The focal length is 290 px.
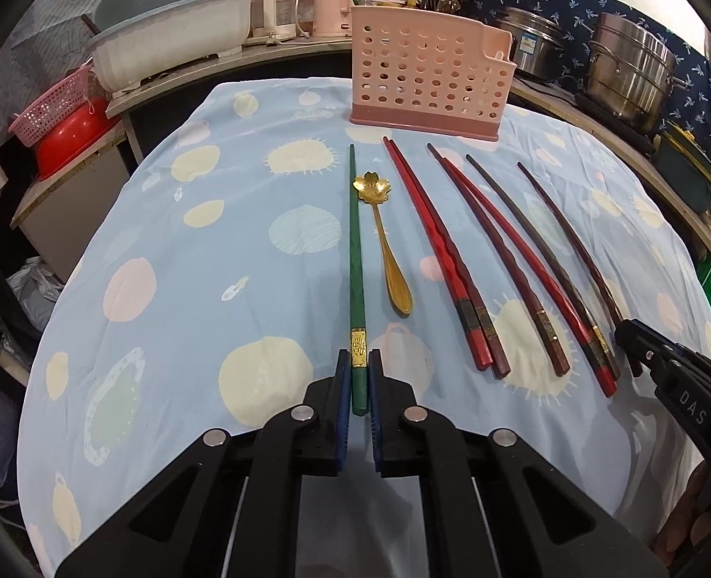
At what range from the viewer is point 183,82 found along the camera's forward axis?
36.8 centimetres

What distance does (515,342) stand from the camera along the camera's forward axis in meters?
0.138

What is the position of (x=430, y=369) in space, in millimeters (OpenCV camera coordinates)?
(35, 38, 130)

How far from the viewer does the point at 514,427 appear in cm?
11.0

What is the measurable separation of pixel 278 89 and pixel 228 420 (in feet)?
1.368

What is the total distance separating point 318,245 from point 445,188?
118mm

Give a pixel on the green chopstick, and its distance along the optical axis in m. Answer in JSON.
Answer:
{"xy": [357, 241], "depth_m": 0.176}

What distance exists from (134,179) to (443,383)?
13.34 inches

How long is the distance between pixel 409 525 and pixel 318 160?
10.30 inches

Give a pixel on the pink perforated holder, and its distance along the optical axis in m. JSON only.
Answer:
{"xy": [429, 80], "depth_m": 0.240}

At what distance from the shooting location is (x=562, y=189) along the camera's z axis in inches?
9.04

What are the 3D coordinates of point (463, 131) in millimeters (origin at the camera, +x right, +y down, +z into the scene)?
(126, -184, 284)

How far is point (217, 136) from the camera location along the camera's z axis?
0.269m

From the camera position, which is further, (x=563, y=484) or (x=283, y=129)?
(x=283, y=129)

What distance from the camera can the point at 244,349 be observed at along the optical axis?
0.133 metres

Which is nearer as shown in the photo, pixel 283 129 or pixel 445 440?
pixel 445 440

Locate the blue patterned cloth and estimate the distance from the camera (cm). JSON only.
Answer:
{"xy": [172, 241], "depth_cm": 17.2}

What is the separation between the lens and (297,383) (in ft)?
0.408

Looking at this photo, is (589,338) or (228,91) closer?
(589,338)

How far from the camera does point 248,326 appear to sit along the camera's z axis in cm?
14.1
